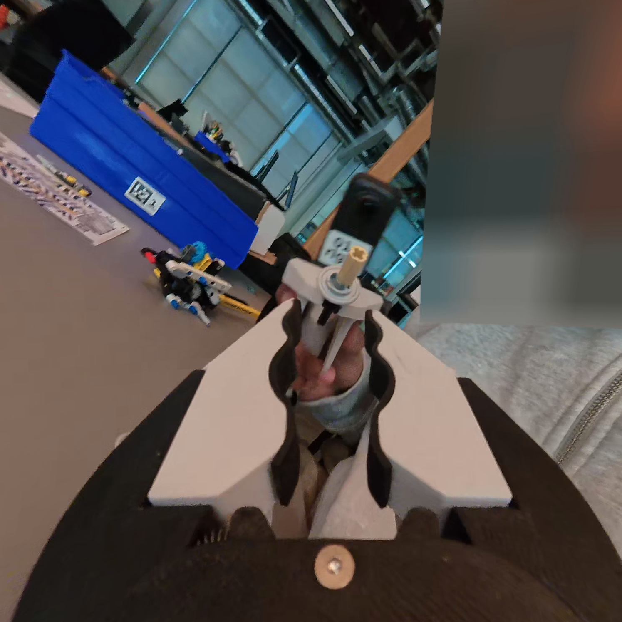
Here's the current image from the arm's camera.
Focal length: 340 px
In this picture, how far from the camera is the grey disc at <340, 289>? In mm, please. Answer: 152mm.
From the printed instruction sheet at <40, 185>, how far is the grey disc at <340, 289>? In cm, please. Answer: Roughly 35.6cm in a straight line.
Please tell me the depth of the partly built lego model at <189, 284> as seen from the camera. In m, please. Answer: Approximately 0.361m.
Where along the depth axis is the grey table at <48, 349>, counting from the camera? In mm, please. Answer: 193mm from the camera.
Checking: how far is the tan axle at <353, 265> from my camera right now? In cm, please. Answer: It's 13.8cm away.
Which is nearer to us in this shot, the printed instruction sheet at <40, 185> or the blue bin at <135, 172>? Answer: The printed instruction sheet is nearer the lens.
